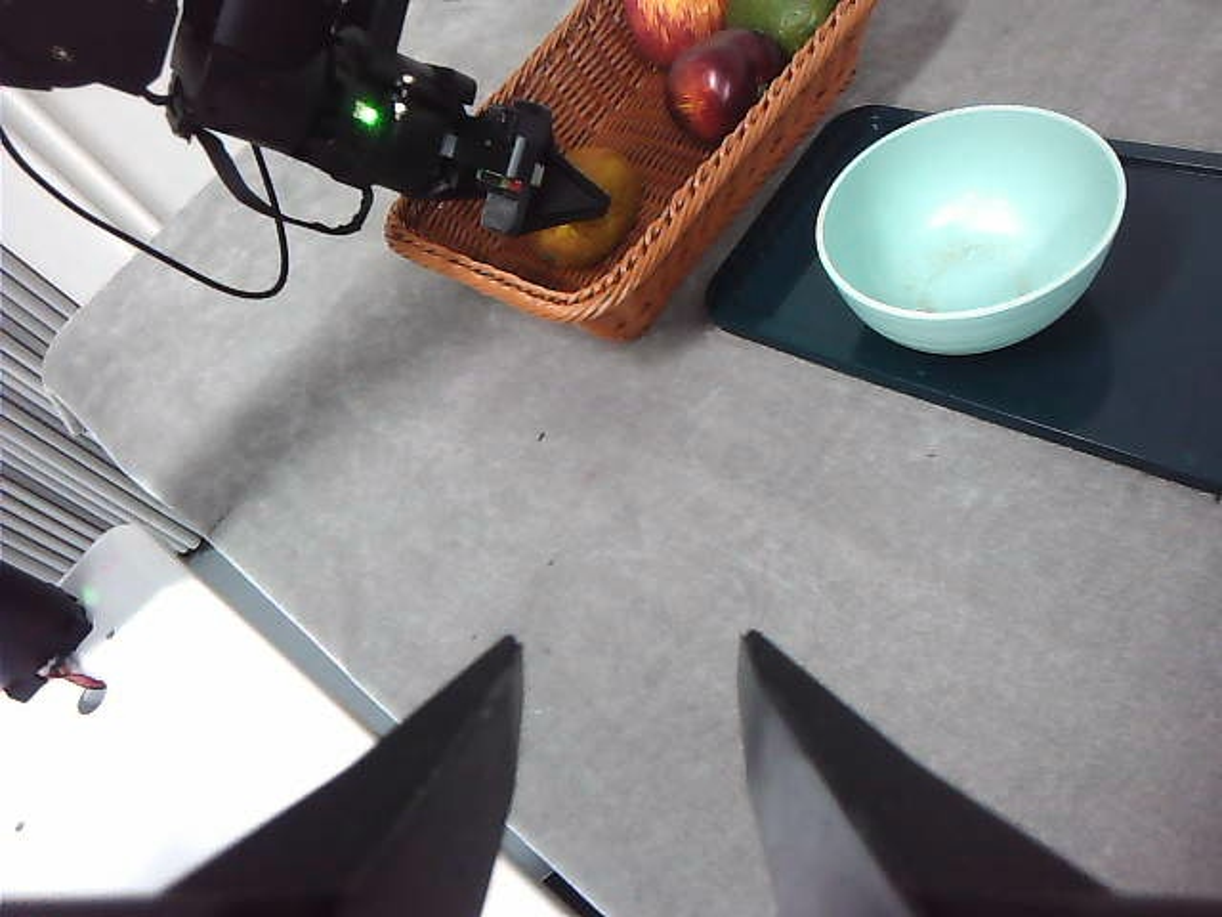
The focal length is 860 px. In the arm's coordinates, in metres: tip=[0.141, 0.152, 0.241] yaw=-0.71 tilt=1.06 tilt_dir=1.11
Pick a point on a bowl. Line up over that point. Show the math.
Bowl: pixel (969, 228)
Where the gripper would land: (896, 914)
Gap right in the picture ~ 0.089 m
Gap up in the picture ~ 0.286 m
Picture right, in the arm's axes = (cos(yaw), sin(yaw)) = (cos(-0.71), sin(-0.71)) = (0.758, -0.652)
Picture up, in the arm's axes = (-sin(yaw), cos(yaw)) = (0.652, 0.758)
Move = gap right * picture right + gap up * picture up = 0.089 * (0.758, -0.652) + 0.286 * (0.652, 0.758) = (0.254, 0.159) m
Goal = tip + move = (0.141, 0.152) + (0.254, 0.159) = (0.395, 0.311) m
Length of the move = sqrt(0.254**2 + 0.159**2) = 0.300 m
Lined up before moving (within 0.02 m)? 0.300 >= 0.02, so no
